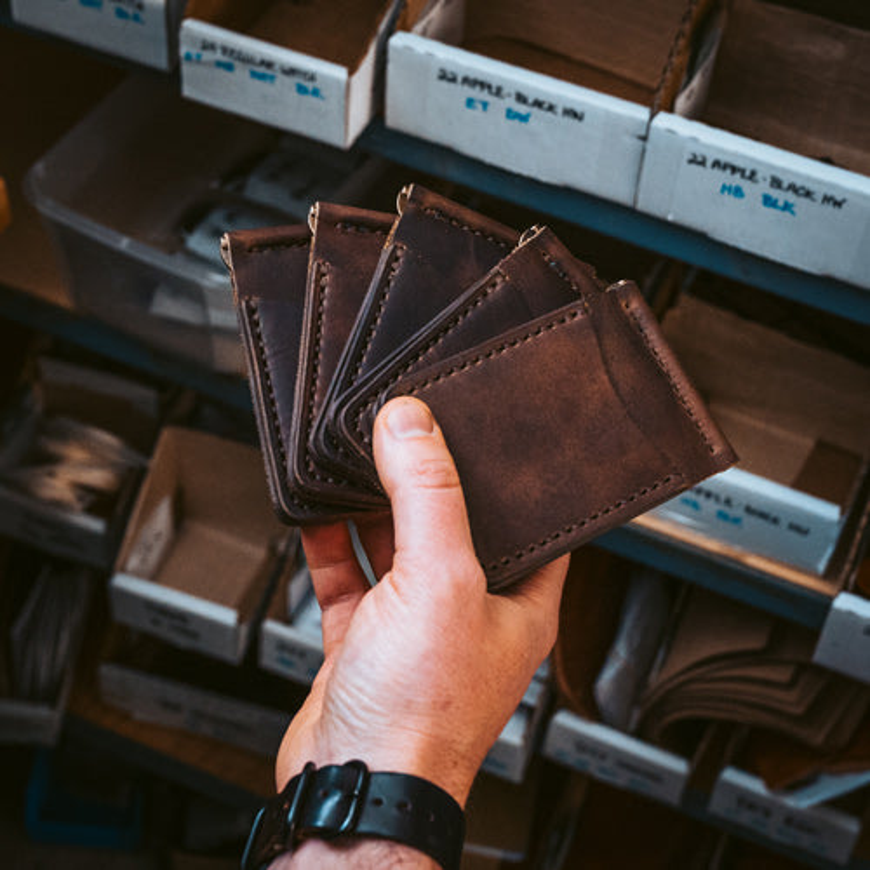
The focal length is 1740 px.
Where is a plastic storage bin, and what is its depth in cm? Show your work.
Location: (169, 213)
Edges: (68, 272), (298, 140)
Size in pixels = √((298 - 68)² + (272 - 140)²) = 265 px
Actual size ≈ 16.4 cm
Distance from the camera = focal length × actual size / size in pixels = 1740 × 16.4 / 265 = 107.7 cm
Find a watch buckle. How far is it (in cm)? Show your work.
Location: (354, 797)
Edges: (347, 832), (361, 761)
Size in pixels = √((361 - 347)² + (832 - 761)²) = 72 px
Actual size ≈ 3.0 cm
Distance from the camera = focal length × actual size / size in pixels = 1740 × 3.0 / 72 = 72.5 cm
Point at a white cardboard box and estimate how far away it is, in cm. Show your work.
Location: (199, 545)
Edges: (187, 648), (211, 435)
Size in pixels = √((211 - 187)² + (648 - 435)²) = 214 px
Actual size ≈ 14.9 cm
Distance from the camera = focal length × actual size / size in pixels = 1740 × 14.9 / 214 = 121.1 cm
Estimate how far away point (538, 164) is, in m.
0.87
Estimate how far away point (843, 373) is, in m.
1.03
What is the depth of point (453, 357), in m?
0.74
